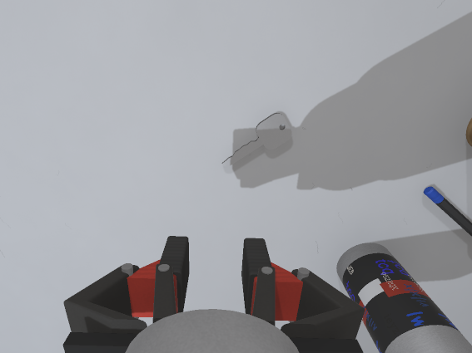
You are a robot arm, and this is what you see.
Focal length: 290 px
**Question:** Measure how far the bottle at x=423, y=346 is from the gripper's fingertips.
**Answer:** 12.4 cm.

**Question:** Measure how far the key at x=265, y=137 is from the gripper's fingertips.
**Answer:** 9.6 cm.

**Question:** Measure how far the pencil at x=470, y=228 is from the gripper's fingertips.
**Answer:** 21.3 cm.

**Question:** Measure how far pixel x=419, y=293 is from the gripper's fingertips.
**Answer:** 14.2 cm.

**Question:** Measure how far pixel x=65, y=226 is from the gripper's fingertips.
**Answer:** 15.5 cm.

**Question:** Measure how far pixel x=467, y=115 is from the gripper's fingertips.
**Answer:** 19.5 cm.

